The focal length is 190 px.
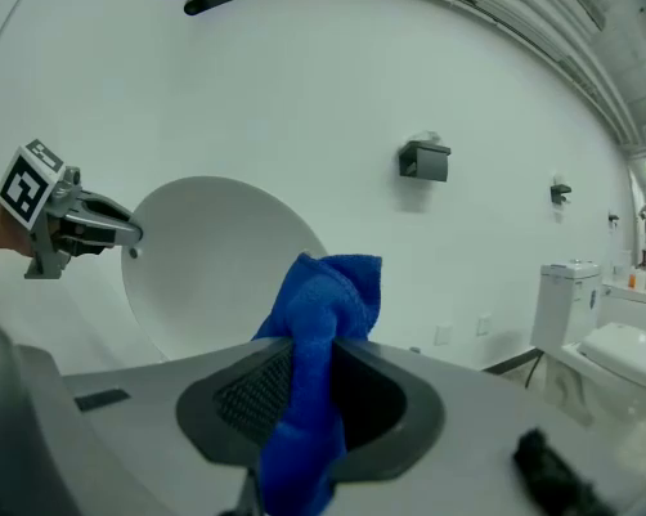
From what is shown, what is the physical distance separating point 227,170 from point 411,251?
0.757 m

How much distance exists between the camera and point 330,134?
2.094 feet

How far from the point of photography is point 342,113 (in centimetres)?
63.1

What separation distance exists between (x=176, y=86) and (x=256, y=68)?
1.289ft

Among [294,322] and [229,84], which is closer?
[294,322]

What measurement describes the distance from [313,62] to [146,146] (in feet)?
2.619

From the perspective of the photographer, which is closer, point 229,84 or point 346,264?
point 346,264

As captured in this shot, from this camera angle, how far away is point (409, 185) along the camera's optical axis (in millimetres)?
680

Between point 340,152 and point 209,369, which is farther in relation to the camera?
point 340,152

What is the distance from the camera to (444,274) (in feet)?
2.390

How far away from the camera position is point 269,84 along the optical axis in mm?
595

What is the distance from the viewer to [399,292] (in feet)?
2.368

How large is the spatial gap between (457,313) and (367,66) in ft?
3.778

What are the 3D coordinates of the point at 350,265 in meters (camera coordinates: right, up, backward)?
(0.017, -0.005, -0.121)

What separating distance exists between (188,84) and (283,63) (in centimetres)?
44.7

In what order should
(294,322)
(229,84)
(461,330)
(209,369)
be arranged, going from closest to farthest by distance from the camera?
(209,369)
(294,322)
(229,84)
(461,330)

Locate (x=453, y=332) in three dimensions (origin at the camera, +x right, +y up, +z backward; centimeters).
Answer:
(58.4, -34.0, -76.4)

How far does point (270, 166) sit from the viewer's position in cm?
63.7

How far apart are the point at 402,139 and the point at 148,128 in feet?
3.484

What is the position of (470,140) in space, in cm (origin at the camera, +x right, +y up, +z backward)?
(68.3, 51.7, -67.8)

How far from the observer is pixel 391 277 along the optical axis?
71.2cm

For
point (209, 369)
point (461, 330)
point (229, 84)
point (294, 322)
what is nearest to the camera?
point (209, 369)

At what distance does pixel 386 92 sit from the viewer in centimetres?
63.1
